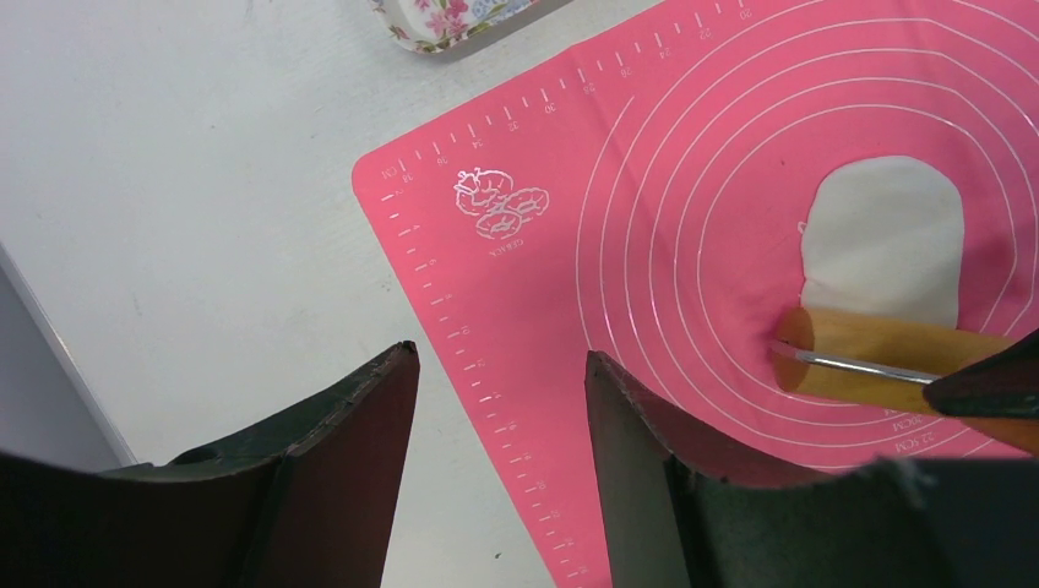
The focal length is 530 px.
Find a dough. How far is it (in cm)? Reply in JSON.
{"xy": [881, 244], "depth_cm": 25.1}
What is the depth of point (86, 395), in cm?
30.5
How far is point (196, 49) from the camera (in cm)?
26.1
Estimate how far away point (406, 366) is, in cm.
13.8
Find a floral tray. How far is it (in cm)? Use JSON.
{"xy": [430, 25], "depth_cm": 24.7}
